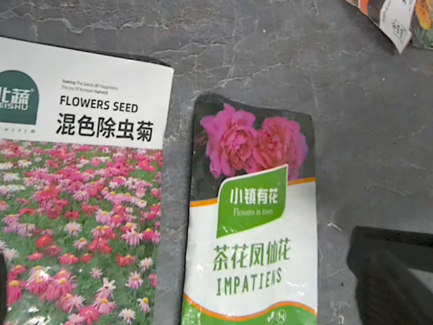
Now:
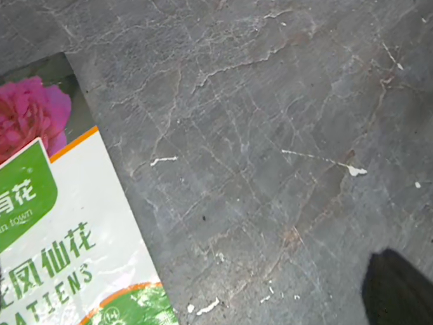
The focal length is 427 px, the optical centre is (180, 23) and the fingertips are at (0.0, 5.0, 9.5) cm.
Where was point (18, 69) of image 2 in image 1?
[288, 111]
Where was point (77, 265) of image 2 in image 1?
[277, 266]
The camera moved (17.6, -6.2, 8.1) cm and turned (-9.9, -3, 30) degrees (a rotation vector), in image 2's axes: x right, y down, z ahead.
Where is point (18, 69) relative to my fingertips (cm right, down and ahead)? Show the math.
In image 1: (288, 111)
Lens distortion: small
Without the rotation = (288, 111) rotated by (9.9, 3, -30) degrees = (321, -32)
Shift in x = 321 - 18 = 303 px
Pixels from centre = 321 - 180 = 141 px
Depth = (focal length * move right - pixels from centre * move ahead) / shift = (427 * 17.6 - 141 * 8.1) / 303 = (7515.2 - 1142.1) / 303 = 6373.1 / 303 = 21.0 cm
Right of the camera: about -8.0 cm
Down from the camera: about 2.1 cm
Offset = (right, down, depth) - fingertips = (-8.0, 2.1, 21.0) - (0.0, 5.0, 9.5) = (-8.0, -2.9, 11.5) cm
Between the fingers? no
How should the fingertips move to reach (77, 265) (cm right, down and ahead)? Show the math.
In image 1: (277, 266)
Lens distortion: small
Without the rotation = (277, 266) rotated by (9.9, 3, -30) degrees = (379, 103)
Shift in x = 379 - 77 = 302 px
Pixels from centre = 379 - 180 = 199 px
Depth = (focal length * move right - pixels from centre * move ahead) / shift = (427 * 17.6 - 199 * 8.1) / 302 = (7515.2 - 1611.9) / 302 = 5903.3 / 302 = 19.5 cm
Right of the camera: about -4.7 cm
Down from the camera: about 10.3 cm
Offset = (right, down, depth) - fingertips = (-4.7, 10.3, 19.5) - (0.0, 5.0, 9.5) = (-4.7, 5.3, 10.0) cm
Between the fingers? no
